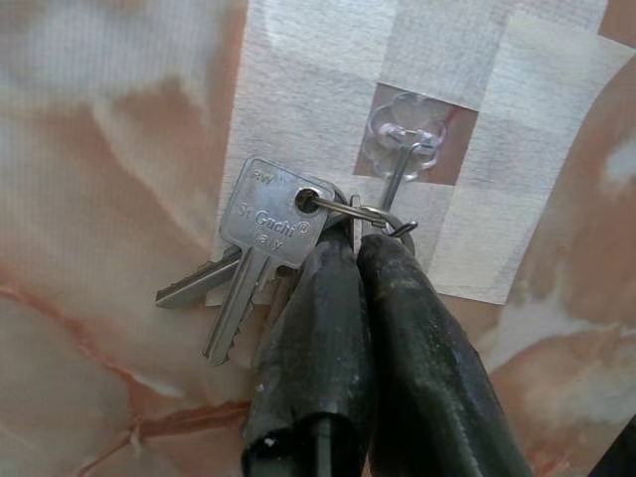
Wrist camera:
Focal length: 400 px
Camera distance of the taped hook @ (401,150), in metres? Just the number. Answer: 0.106
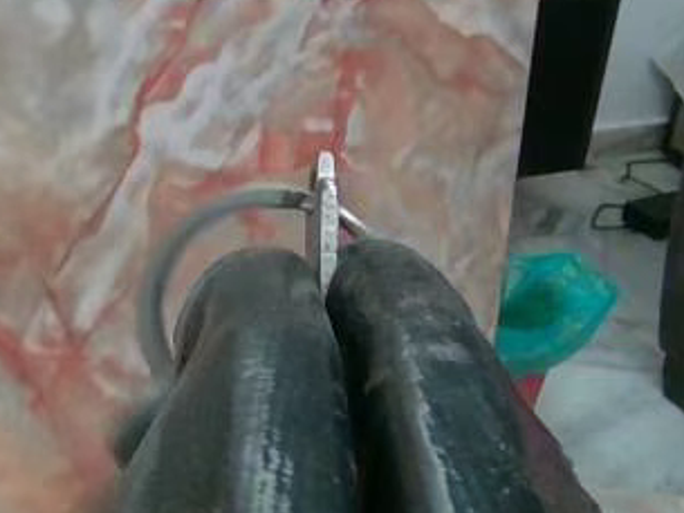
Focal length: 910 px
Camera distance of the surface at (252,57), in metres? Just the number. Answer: 0.613
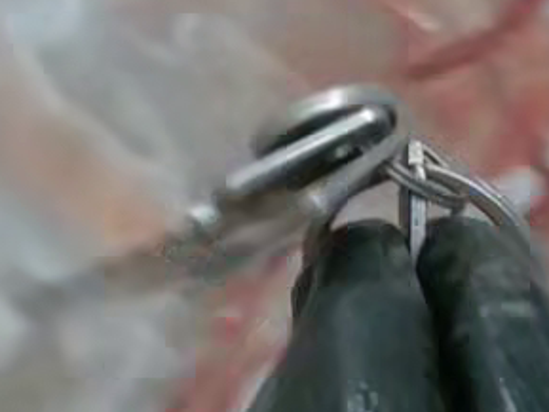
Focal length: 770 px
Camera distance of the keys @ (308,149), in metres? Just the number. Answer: 0.113
